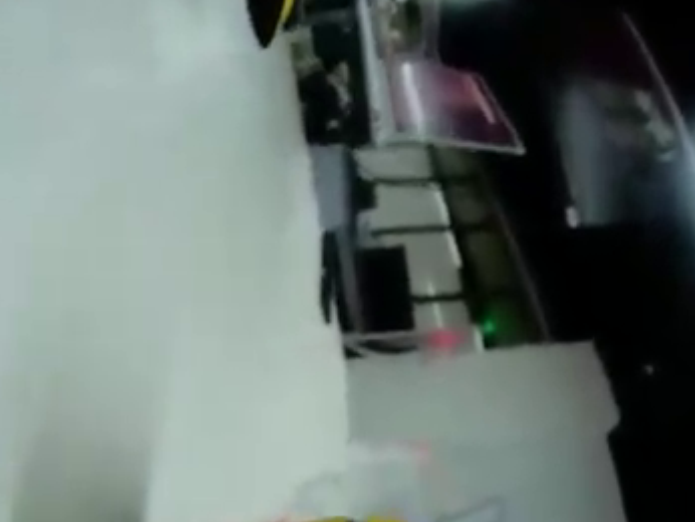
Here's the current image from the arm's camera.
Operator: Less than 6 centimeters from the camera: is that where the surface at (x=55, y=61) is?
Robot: No
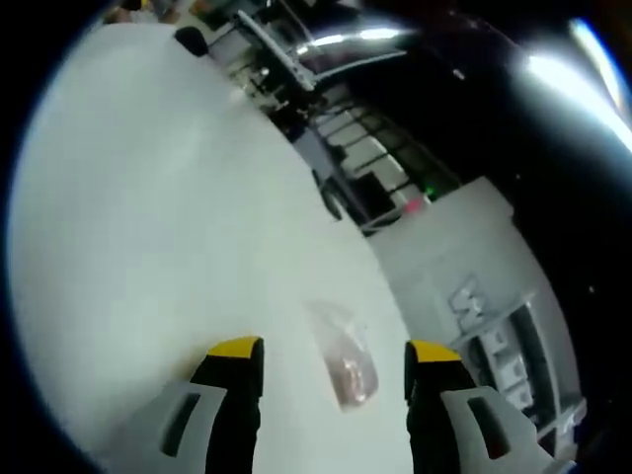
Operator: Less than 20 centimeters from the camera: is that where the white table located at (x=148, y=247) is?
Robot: Yes
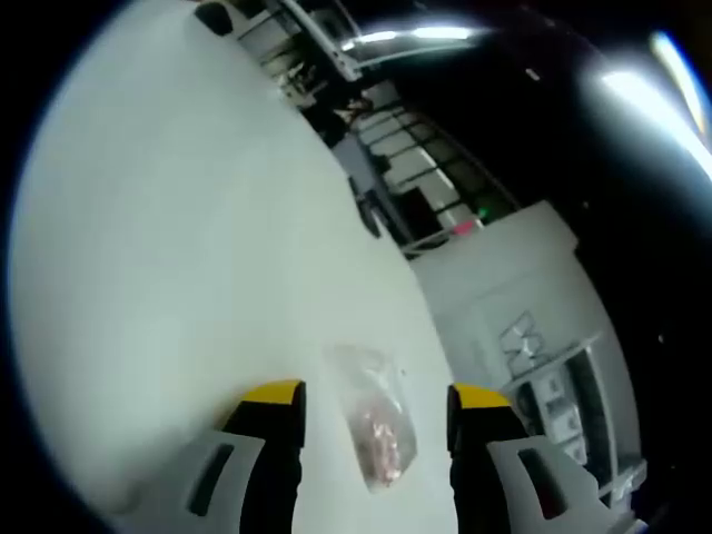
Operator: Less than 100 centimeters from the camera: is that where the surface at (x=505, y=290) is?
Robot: No
